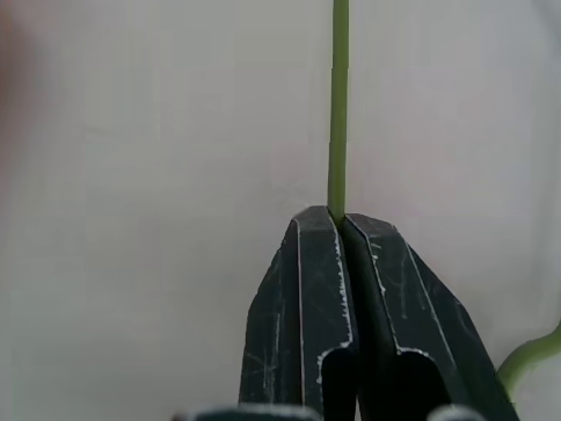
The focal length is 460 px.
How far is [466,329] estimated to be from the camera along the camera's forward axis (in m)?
0.062

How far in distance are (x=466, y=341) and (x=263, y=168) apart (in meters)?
0.079

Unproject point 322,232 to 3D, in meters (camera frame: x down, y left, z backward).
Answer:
(0.004, -0.007, -0.077)

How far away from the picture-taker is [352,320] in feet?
0.203

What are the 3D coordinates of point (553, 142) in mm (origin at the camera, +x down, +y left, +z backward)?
(-21, -84, -135)

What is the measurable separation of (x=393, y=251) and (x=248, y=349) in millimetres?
27

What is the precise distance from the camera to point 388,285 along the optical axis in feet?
0.217

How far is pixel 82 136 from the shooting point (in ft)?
0.442

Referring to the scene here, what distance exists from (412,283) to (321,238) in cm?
1.7

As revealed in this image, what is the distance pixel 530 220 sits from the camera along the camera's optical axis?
12.6cm

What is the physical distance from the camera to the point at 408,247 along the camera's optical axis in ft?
0.238

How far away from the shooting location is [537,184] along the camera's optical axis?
0.130 metres

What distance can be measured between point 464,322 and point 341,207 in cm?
5.9

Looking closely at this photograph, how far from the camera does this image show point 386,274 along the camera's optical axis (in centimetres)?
6.8

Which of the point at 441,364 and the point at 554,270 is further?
the point at 554,270

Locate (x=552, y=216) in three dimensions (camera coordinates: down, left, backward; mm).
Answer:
(2, -78, -127)

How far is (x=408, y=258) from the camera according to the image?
7.1cm

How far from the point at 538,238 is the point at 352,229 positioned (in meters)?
0.073
